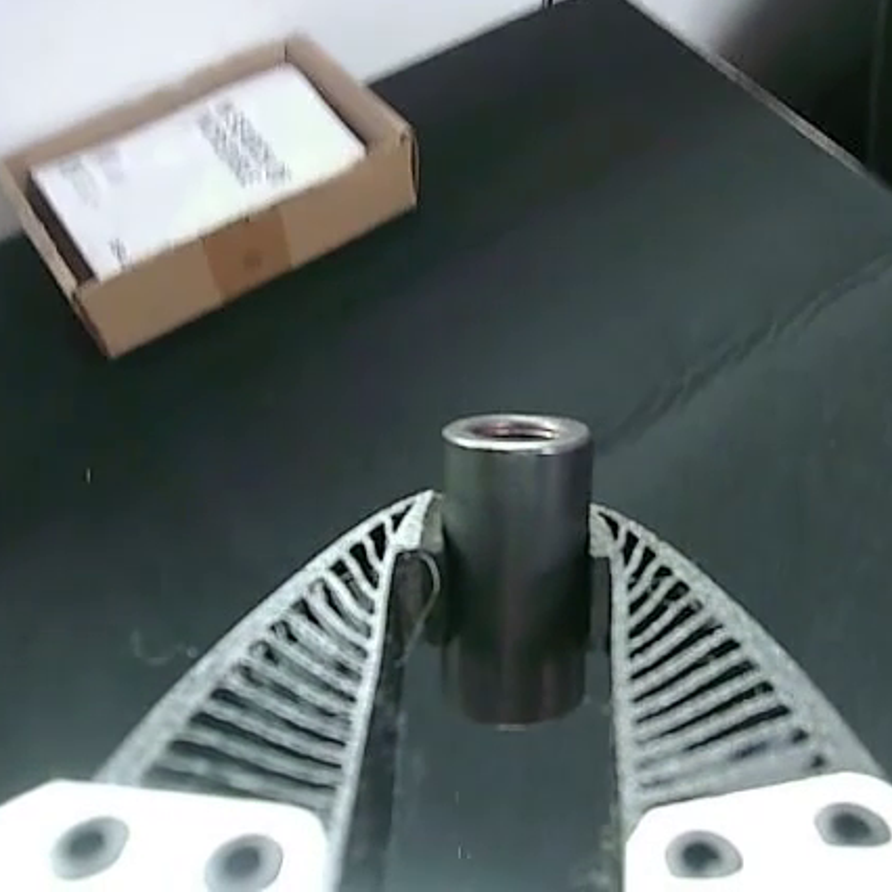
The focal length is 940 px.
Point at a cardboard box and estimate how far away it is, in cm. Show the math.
Position in the image: (168, 290)
Endpoints: (44, 263), (381, 100)
Span in the image = √((381 − 44)² + (263 − 100)²) = 374 px
Physical span ≈ 18.9 cm
Depth = focal length × physical span ÷ span in the image = 940 × 18.9 ÷ 374 = 47.5 cm
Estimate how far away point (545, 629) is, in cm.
12.1
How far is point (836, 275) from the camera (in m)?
0.53
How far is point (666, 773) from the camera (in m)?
0.09
